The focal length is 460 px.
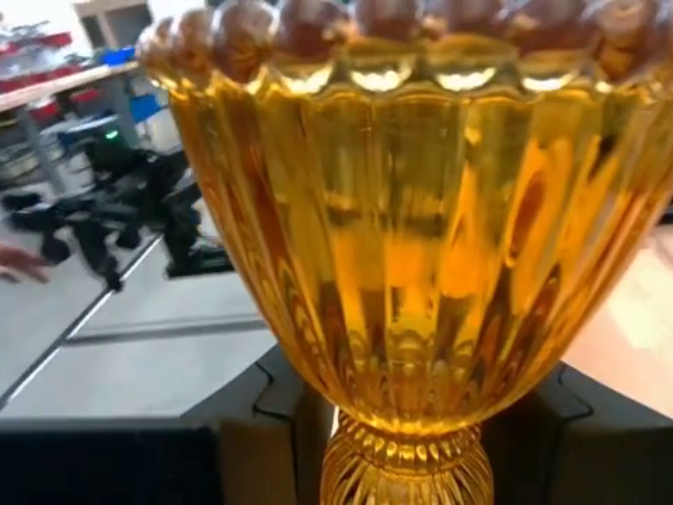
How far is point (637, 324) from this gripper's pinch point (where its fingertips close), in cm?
50.3

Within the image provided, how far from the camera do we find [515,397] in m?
0.069

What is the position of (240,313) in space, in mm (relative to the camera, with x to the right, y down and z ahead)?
(-458, 292, 2213)

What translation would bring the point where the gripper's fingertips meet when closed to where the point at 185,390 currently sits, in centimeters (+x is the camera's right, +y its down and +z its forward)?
(-60.7, 52.6, 171.3)

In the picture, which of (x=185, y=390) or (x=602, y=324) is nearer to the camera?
(x=602, y=324)

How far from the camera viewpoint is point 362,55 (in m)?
0.047

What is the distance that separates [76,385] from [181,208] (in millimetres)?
1651

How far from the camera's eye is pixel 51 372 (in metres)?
2.132

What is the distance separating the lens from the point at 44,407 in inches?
75.74

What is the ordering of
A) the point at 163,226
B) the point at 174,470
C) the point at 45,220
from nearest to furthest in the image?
the point at 174,470 → the point at 45,220 → the point at 163,226

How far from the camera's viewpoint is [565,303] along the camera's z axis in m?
0.060

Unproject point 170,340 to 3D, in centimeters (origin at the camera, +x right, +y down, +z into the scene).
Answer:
(-76.7, 40.6, 214.5)

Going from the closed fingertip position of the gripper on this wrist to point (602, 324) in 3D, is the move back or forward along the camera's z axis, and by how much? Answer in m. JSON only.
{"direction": "forward", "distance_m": 0.395}

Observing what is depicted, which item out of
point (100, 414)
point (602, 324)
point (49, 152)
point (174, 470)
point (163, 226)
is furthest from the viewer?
point (49, 152)

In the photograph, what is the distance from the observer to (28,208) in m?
0.619

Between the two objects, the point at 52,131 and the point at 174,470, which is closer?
the point at 174,470

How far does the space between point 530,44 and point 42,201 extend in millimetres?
713

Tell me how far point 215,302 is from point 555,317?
239.2 centimetres

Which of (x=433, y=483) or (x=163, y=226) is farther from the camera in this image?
(x=163, y=226)

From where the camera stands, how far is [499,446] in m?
0.077

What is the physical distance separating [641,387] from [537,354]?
0.459 metres

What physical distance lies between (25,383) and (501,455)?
2526 millimetres

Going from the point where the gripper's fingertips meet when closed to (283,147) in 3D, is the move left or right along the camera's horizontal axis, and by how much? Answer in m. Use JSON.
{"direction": "left", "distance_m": 0.022}

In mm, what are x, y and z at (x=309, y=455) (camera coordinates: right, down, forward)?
(-4, 32, 72)

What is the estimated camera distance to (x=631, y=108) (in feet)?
0.154

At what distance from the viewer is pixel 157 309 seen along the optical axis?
2410mm

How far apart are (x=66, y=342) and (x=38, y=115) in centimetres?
289.4
